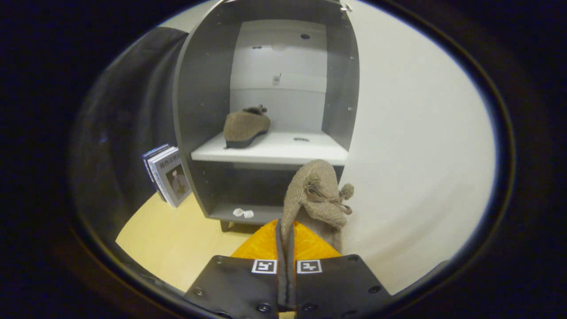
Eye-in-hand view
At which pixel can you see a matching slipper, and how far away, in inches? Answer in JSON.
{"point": [244, 127], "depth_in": 10.5}
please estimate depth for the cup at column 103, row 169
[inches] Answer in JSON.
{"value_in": null}
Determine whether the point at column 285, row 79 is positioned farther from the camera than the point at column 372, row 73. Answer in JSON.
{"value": true}
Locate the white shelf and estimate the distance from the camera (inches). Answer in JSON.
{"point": [283, 149], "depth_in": 11.1}
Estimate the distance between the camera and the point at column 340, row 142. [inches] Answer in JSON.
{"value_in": 12.9}
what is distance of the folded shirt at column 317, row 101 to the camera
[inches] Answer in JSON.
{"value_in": null}
